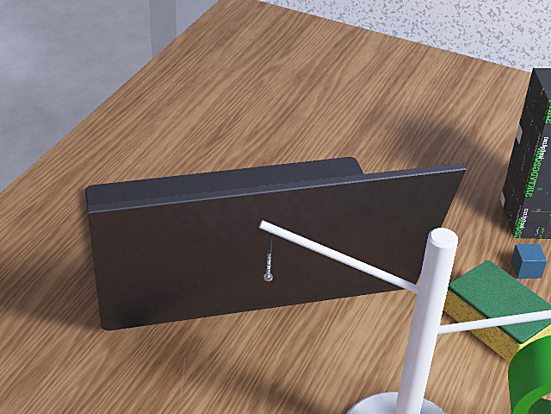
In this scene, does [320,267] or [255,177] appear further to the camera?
[255,177]

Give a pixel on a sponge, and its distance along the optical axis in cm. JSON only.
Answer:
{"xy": [493, 301], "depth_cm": 97.0}

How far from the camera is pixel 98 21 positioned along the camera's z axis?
2.786m

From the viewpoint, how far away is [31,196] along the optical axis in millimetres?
1131

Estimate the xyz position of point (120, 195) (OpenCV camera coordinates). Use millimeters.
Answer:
(-184, -14, 1120)

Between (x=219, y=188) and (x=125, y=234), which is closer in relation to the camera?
(x=125, y=234)

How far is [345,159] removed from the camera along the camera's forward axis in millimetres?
1190

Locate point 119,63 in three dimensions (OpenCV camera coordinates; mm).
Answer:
(-435, -399, 2615)

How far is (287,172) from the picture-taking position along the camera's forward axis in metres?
1.165

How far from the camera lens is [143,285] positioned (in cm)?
90.8

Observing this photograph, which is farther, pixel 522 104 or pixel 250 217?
pixel 522 104

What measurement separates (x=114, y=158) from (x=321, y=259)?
375 mm

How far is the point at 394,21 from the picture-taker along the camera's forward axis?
1.501 metres

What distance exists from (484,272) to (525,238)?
0.130 meters

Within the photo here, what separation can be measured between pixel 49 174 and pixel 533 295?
59.4 cm

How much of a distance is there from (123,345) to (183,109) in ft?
1.404

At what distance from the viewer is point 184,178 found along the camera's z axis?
45.26 inches

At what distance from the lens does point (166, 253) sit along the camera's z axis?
869 mm
